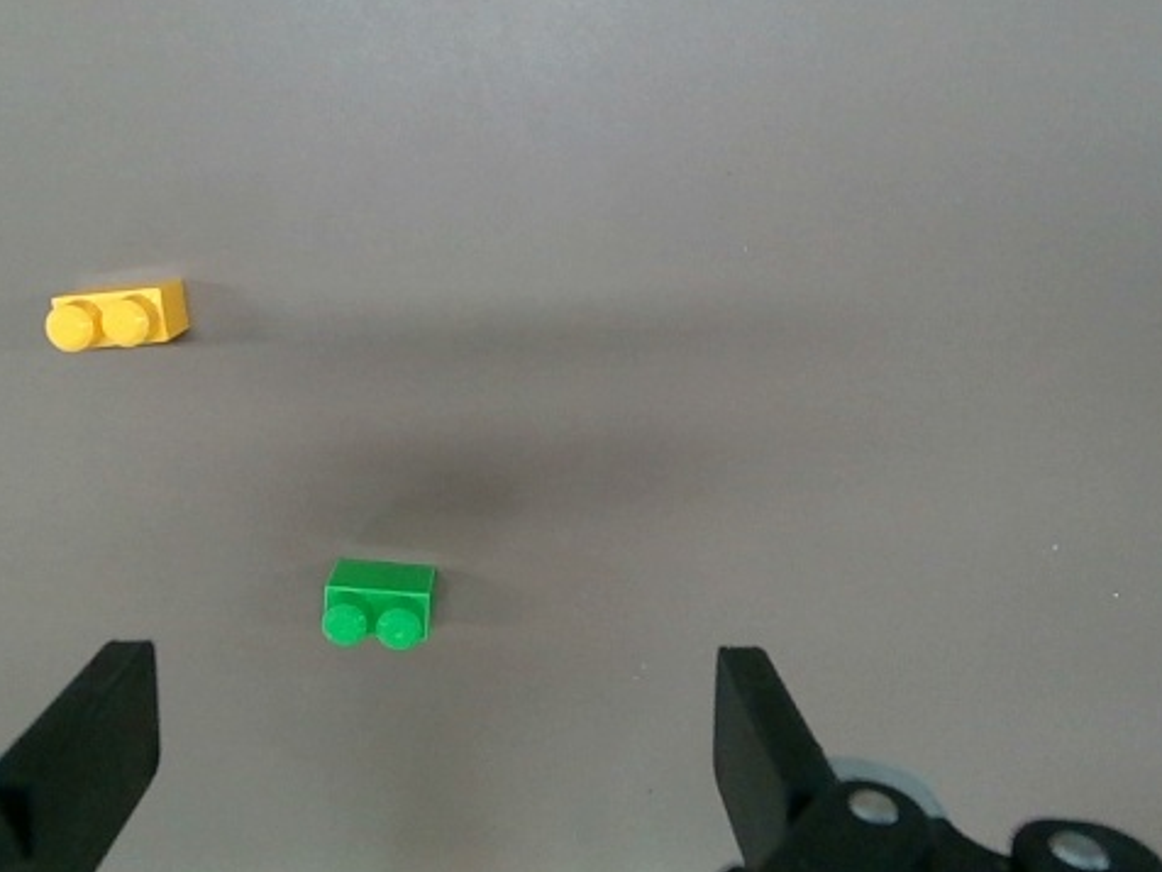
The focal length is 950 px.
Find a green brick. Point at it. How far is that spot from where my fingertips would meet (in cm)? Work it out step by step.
Where the fingertips would meet: at (441, 666), depth ~ 16.4 cm
Green brick: at (379, 602), depth ~ 55.9 cm
Forward = object depth - fingertip depth = 55.9 - 16.4 = 39.5 cm
Right of the fingertips ~ -6.1 cm
Down from the fingertips ~ 11.1 cm
Straight-line distance = sqrt(forward**2 + right**2 + down**2) = sqrt(39.5**2 + (-6.1)**2 + 11.1**2) = 41.5 cm
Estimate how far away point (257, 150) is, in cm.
55.0
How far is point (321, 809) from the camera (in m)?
0.633
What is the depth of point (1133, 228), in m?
0.553
